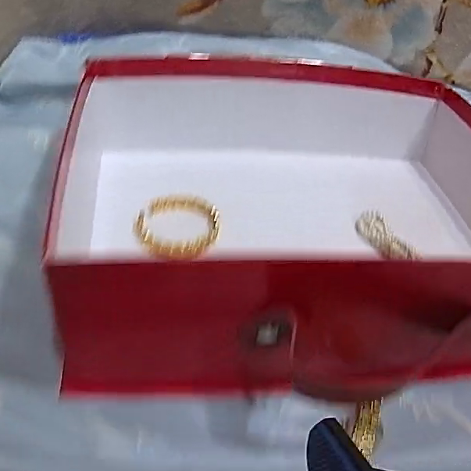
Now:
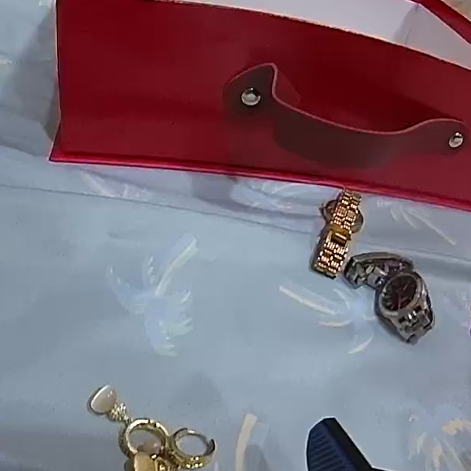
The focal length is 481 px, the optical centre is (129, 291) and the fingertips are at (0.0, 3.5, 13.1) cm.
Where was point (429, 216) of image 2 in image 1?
[452, 400]
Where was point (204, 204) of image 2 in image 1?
[220, 449]
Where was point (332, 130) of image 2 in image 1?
[357, 374]
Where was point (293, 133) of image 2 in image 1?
[313, 380]
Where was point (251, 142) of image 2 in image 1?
[269, 364]
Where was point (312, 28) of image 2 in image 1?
[334, 265]
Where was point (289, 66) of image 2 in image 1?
[309, 301]
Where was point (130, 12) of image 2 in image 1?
[128, 274]
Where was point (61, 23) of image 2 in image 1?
[54, 282]
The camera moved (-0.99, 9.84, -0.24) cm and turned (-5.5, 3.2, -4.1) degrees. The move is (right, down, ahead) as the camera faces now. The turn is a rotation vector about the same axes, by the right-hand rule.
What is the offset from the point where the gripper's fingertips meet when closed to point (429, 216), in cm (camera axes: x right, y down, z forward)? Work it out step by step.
Same point in image 1: (452, 400)
Lens distortion: too large to triangulate
Estimated depth ≈ 24.6 cm
Right of the camera ≈ 18.0 cm
Down from the camera ≈ -4.5 cm
Offset = (right, down, depth) - fingertips = (18.0, -4.5, 24.6) - (0.0, 3.5, 13.1) = (18.0, -8.0, 11.5) cm
Would the fingertips close on that exact spot? no
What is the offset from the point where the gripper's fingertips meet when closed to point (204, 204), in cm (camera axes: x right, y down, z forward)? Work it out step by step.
Same point in image 1: (220, 449)
Lens distortion: small
With the camera's turn undone = (220, 449) rotated by (5.5, -3.2, 4.1) degrees = (181, 403)
Shift in y = 403 - 204 = 199 px
Pixels from centre = 403 - 291 = 112 px
Depth = (focal length · move down - pixels from centre · move ahead) / shift = (481 · 9.84 - 112 · (-0.24)) / 199 = (4733.04 - (-26.88)) / 199 = 4759.92 / 199 = 23.9 cm
Right of the camera = (x - centre x) · depth / focal length = (204 - 129) · 23.9 / 481 = 3.7 cm
Down from the camera = (y - centre y) · depth / focal length = (204 - 291) · 23.9 / 481 = -4.3 cm
Offset = (right, down, depth) - fingertips = (3.7, -4.3, 23.9) - (0.0, 3.5, 13.1) = (3.7, -7.8, 10.8) cm
Would the fingertips close on that exact spot? no
